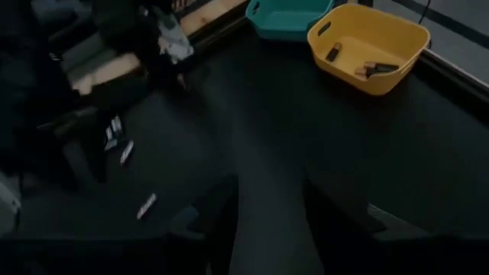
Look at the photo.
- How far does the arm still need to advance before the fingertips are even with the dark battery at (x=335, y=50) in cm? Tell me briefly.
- The dark battery at (x=335, y=50): 35.8 centimeters.
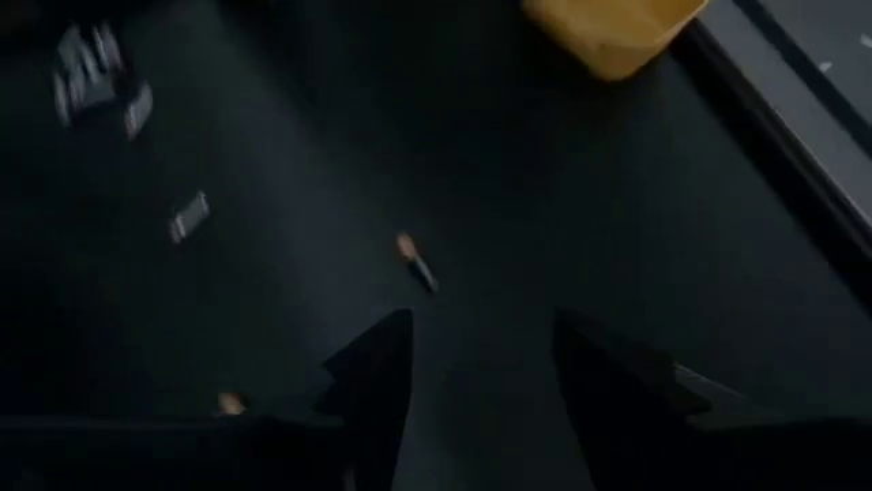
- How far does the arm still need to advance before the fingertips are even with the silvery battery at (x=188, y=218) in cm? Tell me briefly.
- The silvery battery at (x=188, y=218): 26.7 centimeters.
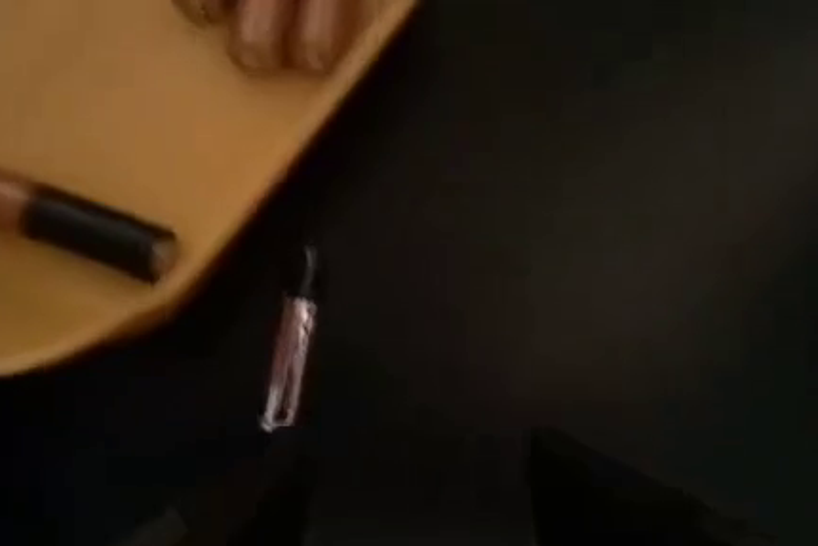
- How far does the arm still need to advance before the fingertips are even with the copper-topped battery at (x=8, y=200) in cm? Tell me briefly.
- The copper-topped battery at (x=8, y=200): 4.3 centimeters.
